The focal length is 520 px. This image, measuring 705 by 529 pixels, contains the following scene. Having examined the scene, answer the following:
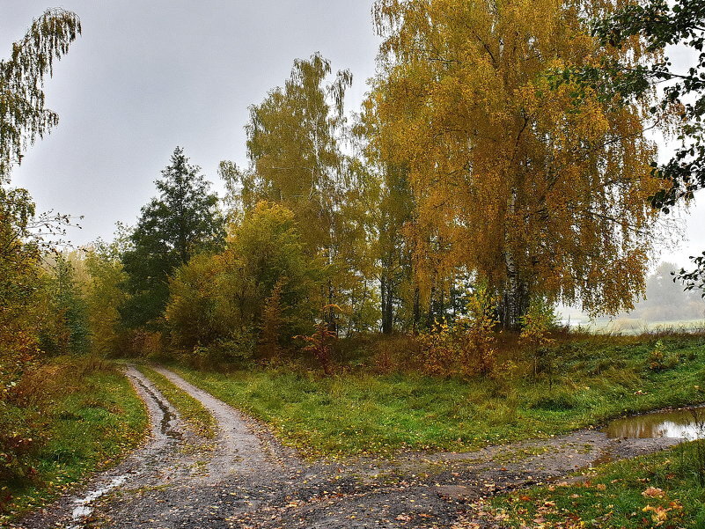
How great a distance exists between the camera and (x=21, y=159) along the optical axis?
1250 cm

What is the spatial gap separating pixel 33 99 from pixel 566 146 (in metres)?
14.6

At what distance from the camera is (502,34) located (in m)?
15.8

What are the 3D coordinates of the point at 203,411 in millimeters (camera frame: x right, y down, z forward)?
(-4321, 4264, 15672)

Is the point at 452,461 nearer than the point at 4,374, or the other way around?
the point at 4,374

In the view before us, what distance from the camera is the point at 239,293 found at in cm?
2469

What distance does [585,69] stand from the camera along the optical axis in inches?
244

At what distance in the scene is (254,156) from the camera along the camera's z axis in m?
32.7

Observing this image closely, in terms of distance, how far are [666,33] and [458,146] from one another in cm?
1135

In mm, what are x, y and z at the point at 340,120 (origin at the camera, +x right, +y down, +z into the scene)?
(-666, -8471, 29760)

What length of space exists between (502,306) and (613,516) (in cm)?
1459

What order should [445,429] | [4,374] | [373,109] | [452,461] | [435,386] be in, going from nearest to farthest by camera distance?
[4,374] → [452,461] → [445,429] → [435,386] → [373,109]

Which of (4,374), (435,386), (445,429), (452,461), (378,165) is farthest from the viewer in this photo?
(378,165)

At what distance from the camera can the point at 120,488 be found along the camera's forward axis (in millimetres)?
8943

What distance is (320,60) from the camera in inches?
1185

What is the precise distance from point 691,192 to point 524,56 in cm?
1186

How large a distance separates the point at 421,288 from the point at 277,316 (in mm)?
8010

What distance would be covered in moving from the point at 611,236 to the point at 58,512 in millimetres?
15056

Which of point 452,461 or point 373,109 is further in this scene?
point 373,109

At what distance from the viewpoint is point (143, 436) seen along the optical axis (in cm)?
1293

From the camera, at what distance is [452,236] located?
55.7ft

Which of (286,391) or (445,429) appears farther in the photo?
(286,391)

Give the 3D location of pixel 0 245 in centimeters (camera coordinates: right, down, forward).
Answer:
(-494, -29, 749)
